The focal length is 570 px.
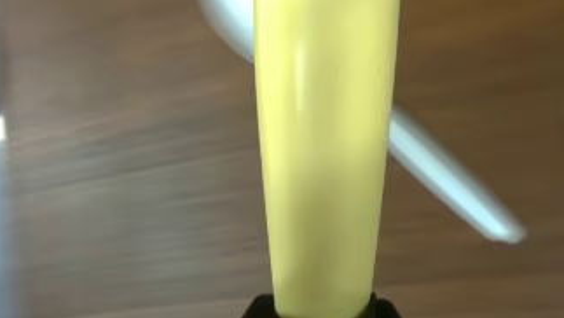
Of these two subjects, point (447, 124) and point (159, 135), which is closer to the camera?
point (447, 124)

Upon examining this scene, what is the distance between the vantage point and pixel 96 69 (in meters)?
0.286

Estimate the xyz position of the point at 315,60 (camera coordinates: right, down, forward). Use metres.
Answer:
(0.004, -0.012, 0.068)

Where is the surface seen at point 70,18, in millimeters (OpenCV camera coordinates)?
(-107, -72, 291)

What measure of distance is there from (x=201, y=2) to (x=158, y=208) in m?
0.099

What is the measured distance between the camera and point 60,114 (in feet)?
0.959

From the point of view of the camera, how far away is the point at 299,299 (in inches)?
3.29

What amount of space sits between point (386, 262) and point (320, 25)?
186mm

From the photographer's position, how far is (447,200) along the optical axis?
0.755 feet

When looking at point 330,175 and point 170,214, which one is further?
point 170,214

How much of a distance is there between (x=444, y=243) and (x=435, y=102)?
5.8 cm

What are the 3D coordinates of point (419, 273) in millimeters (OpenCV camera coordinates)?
(57, 47, 234)

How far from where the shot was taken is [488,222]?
0.225 metres

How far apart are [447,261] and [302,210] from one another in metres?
0.170

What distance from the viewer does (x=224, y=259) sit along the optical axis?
263 millimetres

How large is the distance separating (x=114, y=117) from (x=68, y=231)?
0.199ft

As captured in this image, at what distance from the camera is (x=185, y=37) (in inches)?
10.60

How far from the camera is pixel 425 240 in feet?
0.765

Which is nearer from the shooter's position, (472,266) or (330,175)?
(330,175)

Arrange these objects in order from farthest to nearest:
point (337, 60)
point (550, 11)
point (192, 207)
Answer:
point (192, 207) > point (550, 11) > point (337, 60)

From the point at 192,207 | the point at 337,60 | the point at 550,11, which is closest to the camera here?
the point at 337,60

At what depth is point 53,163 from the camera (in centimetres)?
29.3

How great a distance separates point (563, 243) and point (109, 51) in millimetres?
223
